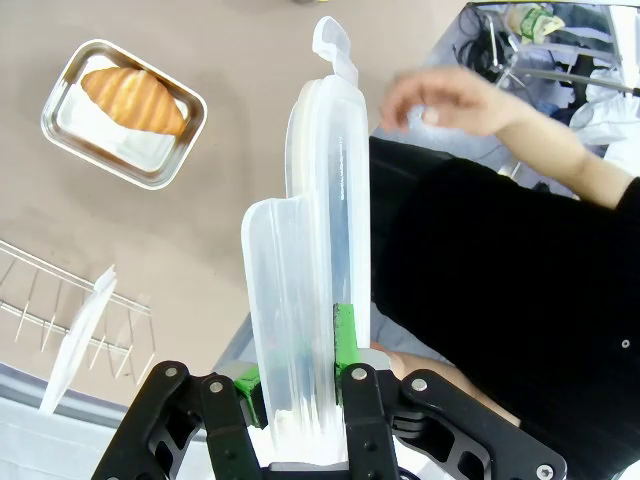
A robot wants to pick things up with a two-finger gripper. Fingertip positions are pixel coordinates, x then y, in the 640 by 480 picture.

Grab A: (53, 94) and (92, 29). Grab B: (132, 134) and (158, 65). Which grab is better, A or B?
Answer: B

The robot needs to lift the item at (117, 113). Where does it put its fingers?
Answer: [[115, 127], [153, 63]]

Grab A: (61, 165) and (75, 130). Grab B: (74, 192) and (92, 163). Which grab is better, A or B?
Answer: A

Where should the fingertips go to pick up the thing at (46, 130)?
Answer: [[66, 160], [79, 140]]

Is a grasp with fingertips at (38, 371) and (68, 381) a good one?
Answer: Yes

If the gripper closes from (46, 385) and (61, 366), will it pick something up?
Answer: No

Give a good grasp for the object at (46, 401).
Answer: [[48, 348], [109, 376]]

